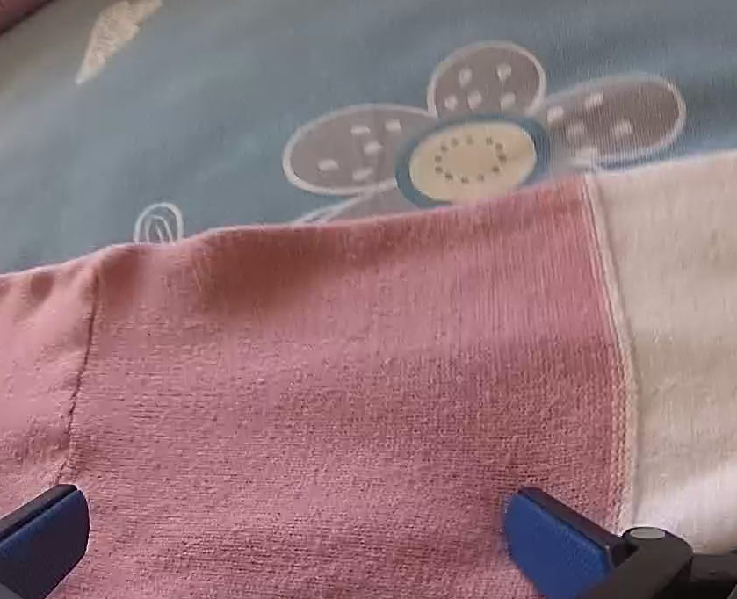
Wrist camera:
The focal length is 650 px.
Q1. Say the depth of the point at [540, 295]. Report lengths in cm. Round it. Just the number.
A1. 18

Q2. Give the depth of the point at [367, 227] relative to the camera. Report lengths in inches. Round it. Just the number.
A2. 9

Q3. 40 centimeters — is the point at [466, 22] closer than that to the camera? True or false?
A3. True.

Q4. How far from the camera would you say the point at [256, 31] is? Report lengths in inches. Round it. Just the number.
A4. 14

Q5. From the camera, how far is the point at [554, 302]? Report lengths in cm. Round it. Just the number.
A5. 18

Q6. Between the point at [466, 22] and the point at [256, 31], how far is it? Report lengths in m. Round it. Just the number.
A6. 0.14

